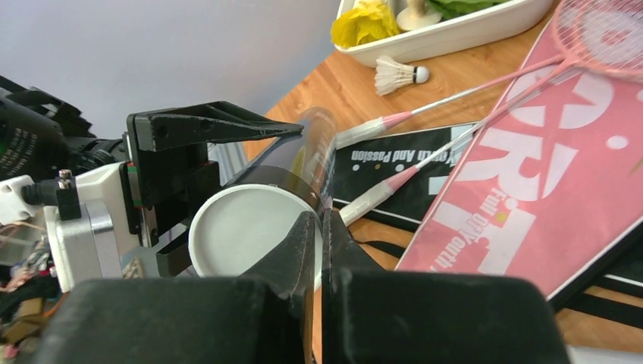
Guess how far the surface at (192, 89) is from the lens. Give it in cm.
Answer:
Approx. 73.1 cm.
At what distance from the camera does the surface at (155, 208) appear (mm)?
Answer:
Approx. 233 mm.
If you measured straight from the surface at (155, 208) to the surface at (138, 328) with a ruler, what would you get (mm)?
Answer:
Approx. 226 mm.
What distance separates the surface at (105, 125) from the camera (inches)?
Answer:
Approx. 28.3 in.
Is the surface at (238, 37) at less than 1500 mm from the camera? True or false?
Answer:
True.
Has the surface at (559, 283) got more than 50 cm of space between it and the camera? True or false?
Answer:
False.
